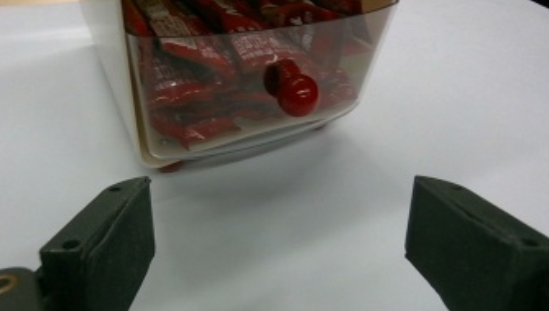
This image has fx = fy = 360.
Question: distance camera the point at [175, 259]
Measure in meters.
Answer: about 0.149 m

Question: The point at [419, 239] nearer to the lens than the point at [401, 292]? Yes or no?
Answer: yes

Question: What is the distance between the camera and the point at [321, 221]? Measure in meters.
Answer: about 0.175 m

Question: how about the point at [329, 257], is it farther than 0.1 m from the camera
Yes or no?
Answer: yes

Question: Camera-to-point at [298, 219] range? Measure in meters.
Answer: about 0.173 m

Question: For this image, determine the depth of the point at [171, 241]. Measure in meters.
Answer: about 0.155 m

